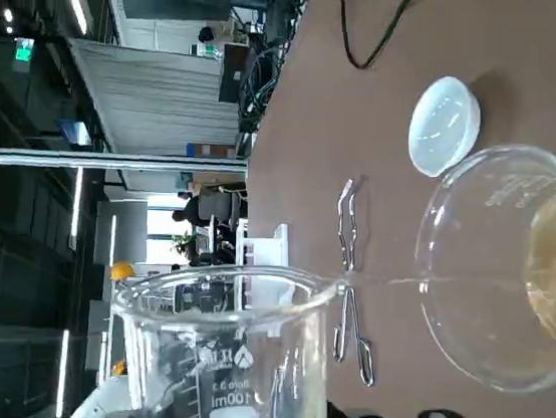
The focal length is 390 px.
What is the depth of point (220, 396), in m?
0.096
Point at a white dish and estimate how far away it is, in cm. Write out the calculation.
Location: (445, 121)
Endpoints: (421, 171), (464, 86)
Apparent span = √((464 − 421)² + (171 − 86)²) = 95 px
Real span ≈ 6.3 cm
Distance = focal length × real span / apparent span = 390 × 6.3 / 95 = 25.9 cm
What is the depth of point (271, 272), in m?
0.142
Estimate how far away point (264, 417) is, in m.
0.097
